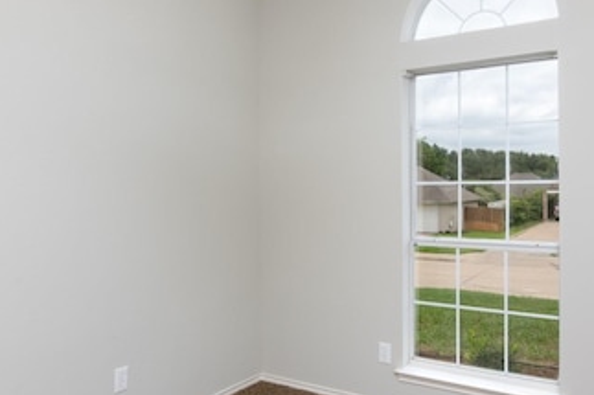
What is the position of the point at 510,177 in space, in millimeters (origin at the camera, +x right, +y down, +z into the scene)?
(1140, -110, 2620)

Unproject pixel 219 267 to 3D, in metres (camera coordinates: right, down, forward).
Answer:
(-0.46, 0.42, 3.17)

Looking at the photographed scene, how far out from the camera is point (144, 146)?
271 centimetres

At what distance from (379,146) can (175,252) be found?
130 cm

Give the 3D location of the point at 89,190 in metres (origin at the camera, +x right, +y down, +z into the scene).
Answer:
(-0.97, -0.04, 2.46)

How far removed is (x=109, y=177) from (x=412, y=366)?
195 centimetres

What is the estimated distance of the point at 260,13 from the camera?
3413 mm

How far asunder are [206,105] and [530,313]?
215 centimetres

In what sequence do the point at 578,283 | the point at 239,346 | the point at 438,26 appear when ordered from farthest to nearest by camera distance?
1. the point at 239,346
2. the point at 438,26
3. the point at 578,283

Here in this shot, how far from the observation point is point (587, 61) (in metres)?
2.29

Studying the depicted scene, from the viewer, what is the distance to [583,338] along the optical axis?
2.34 meters

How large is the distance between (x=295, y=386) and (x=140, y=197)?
1.57 meters

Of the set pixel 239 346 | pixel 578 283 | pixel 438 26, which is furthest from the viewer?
pixel 239 346

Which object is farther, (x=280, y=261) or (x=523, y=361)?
(x=280, y=261)

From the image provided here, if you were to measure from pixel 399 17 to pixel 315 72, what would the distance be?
0.63m

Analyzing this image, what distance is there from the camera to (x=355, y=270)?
305 centimetres

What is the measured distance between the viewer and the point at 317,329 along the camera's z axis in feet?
10.6

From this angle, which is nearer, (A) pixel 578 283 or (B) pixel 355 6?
(A) pixel 578 283

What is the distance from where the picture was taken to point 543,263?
99.8 inches

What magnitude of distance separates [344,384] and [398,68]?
192 cm

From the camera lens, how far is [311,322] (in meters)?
3.24

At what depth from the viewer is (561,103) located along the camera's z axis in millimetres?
2372

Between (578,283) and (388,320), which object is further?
(388,320)
